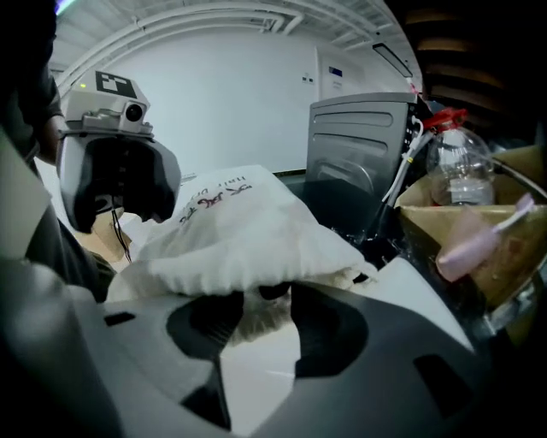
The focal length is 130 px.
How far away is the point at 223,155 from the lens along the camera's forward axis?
1.627 metres

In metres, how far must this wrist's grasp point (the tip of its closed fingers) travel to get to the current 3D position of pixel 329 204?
0.219

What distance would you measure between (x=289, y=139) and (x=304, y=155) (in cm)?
37.0

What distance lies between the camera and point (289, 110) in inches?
58.06

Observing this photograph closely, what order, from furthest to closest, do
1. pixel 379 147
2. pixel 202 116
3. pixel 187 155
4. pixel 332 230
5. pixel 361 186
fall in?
pixel 187 155, pixel 202 116, pixel 361 186, pixel 379 147, pixel 332 230

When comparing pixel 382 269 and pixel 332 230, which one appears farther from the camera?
pixel 332 230

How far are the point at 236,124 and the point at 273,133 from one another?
516 mm

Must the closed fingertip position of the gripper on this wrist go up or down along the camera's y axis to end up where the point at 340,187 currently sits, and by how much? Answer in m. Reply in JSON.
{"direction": "up", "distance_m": 0.137}

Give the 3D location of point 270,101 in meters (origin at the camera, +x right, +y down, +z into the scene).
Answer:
(0.038, -1.539, 1.351)

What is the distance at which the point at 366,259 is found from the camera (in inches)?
5.57

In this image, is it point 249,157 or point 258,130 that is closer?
point 258,130

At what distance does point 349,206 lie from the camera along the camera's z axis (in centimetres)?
24.4

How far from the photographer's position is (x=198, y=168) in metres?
1.629

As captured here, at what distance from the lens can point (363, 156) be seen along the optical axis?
37.2 centimetres

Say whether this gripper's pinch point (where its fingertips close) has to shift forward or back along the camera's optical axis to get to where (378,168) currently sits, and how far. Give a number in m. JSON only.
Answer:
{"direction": "forward", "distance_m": 0.227}

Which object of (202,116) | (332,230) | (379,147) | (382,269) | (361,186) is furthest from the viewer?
(202,116)

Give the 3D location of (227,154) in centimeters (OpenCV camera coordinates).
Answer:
(-55.0, -88.4, 163.3)

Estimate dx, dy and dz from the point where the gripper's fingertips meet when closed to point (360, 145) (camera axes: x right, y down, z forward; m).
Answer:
(0.341, -0.318, 0.263)

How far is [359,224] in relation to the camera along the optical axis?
0.198 metres

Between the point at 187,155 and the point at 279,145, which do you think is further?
the point at 279,145

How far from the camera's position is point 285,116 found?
1.514 m

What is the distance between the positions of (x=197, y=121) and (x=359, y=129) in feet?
5.804

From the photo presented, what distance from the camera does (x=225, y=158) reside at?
165.7cm

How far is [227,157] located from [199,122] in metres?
0.596

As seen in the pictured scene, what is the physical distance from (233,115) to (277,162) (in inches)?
35.40

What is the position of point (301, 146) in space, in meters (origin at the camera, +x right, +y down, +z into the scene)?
(0.526, -1.122, 1.830)

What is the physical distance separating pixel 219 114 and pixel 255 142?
1.976 ft
